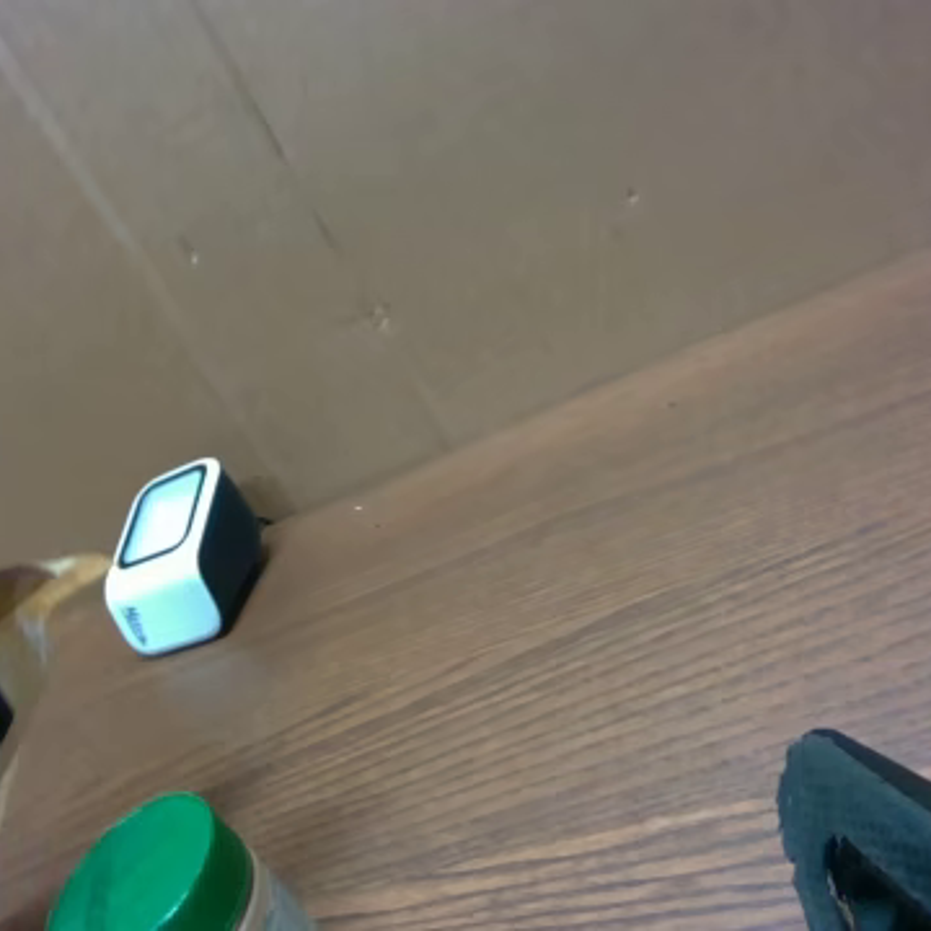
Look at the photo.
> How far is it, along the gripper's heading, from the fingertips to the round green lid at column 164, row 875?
4.7 in
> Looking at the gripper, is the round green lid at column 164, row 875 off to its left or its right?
left
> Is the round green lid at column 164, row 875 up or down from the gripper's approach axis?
down
